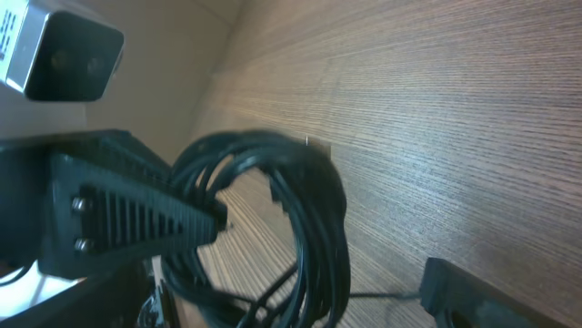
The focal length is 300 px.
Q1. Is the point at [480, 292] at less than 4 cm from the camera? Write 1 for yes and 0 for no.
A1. 0

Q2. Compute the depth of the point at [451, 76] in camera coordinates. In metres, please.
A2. ~0.223 m

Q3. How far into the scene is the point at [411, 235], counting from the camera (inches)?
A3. ~8.1 in

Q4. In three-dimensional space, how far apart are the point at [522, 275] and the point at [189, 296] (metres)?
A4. ~0.169 m

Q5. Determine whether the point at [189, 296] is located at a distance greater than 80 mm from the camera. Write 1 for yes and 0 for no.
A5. 1

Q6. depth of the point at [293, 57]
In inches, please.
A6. ~18.3 in

